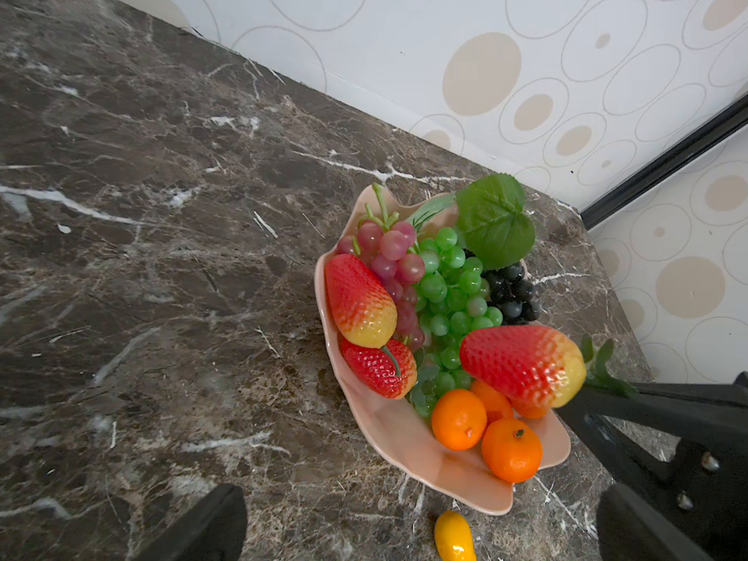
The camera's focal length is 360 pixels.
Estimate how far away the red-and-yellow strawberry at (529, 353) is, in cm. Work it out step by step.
Actual span: about 3.9 cm
Edge pixels: (500, 392), (550, 327)
Apparent span = sqrt((550 - 500)^2 + (392 - 327)^2) = 82 px
Depth = focal length * actual span / apparent span = 360 * 3.9 / 82 = 17.1 cm
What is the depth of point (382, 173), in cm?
41.7
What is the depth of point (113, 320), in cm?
21.0
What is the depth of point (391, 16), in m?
0.386
